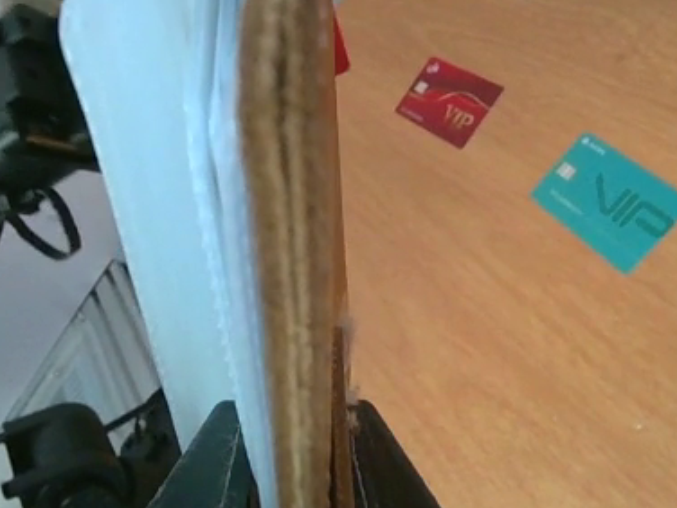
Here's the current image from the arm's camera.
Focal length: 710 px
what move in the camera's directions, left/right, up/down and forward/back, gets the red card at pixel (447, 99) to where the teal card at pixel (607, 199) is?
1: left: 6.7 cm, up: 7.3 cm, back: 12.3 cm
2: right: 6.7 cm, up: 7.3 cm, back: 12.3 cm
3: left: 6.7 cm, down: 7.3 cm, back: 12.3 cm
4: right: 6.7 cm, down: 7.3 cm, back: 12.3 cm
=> 4
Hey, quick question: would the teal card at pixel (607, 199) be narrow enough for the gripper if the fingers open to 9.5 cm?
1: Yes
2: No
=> 1
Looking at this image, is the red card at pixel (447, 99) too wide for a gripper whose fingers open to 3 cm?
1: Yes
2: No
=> 1
